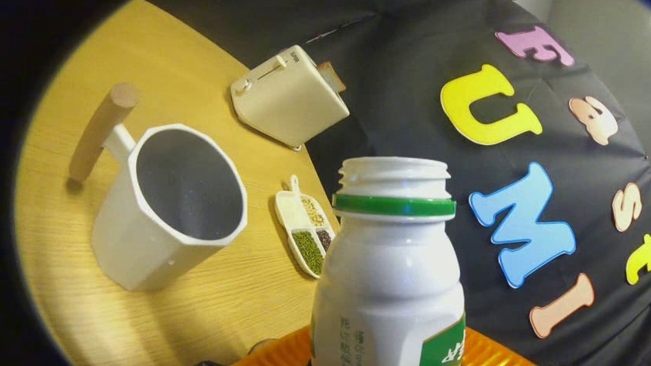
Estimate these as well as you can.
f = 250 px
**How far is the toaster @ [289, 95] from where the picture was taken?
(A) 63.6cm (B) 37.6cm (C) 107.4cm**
(B)

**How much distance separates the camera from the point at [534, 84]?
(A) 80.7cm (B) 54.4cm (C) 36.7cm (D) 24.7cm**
(B)

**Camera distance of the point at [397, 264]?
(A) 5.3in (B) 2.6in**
(B)

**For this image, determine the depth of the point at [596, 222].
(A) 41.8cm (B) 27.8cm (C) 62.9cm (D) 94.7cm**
(A)

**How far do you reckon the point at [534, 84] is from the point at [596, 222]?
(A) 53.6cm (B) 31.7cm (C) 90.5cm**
(A)

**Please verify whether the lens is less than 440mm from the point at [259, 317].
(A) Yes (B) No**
(A)

